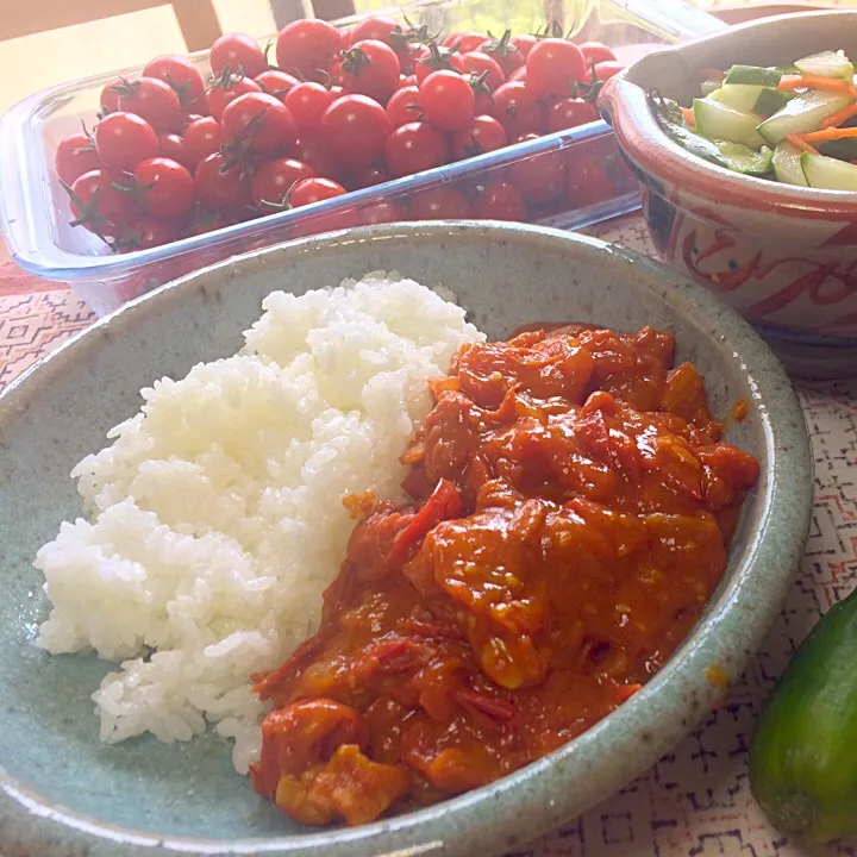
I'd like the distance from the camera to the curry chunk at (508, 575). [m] 0.267 m, roughly.
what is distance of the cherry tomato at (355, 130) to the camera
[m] About 0.435 m.
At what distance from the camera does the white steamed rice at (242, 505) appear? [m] 0.315 m or so.
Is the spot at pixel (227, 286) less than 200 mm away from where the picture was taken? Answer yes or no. no
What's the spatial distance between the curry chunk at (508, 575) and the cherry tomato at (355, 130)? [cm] Best guess: 23.3 cm.
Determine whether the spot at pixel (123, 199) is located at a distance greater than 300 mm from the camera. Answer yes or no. yes
